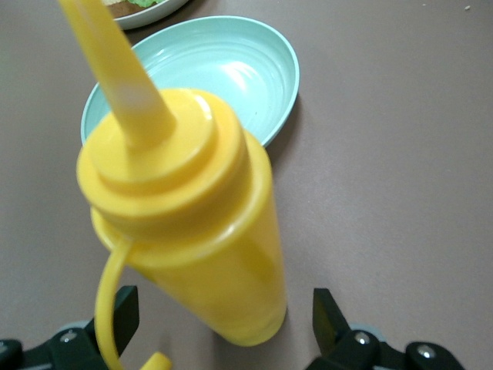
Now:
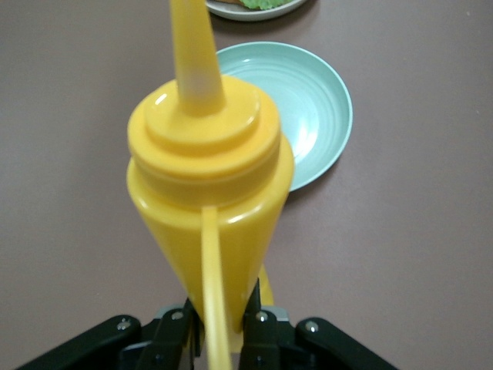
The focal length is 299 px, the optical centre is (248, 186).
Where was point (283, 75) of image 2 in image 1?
[205, 53]
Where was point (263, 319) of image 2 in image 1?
on the gripper
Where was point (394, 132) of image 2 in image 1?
[347, 57]
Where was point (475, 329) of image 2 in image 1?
out of view
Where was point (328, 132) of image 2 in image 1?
[276, 83]
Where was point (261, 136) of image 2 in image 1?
moved
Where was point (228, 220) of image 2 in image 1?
moved
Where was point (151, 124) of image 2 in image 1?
moved
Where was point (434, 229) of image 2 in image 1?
[444, 130]
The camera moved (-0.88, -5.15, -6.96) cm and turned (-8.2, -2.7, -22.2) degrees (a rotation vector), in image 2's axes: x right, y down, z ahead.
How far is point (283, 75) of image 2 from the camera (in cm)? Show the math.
In image 1: (205, 53)
Lens distortion: small
With the camera's turn undone = (205, 53) rotated by (8.2, 2.7, 22.2) degrees = (282, -5)
Disparity in y = -5 - 75 = -80 px
Pixels from centre = -5 - 186 = -191 px
Depth = (focal length * move down - pixels from centre * move ahead) / disparity = (299 * (-5.15) - (-191) * (-6.96)) / (-80) = (-1539.85 - 1329.36) / (-80) = -2869.21 / (-80) = 35.9 cm
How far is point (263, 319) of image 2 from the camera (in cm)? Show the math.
In image 1: it moves with the camera, so can't triangulate
Estimated depth ≈ 11.5 cm
